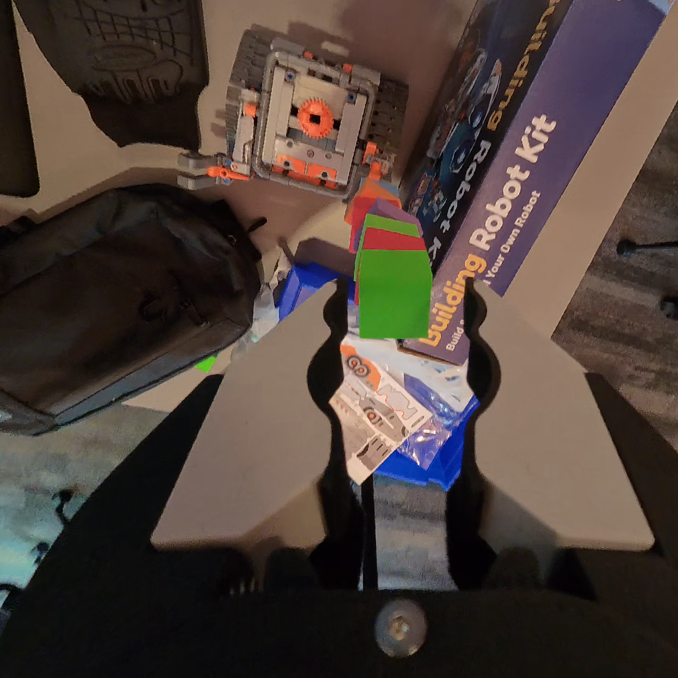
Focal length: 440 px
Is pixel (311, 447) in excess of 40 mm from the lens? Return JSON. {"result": true}
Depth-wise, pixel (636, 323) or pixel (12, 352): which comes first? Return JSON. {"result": "pixel (12, 352)"}
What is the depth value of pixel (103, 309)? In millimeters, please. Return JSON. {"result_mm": 510}
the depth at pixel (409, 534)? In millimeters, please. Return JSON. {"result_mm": 2348}
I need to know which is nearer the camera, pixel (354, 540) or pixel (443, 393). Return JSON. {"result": "pixel (354, 540)"}
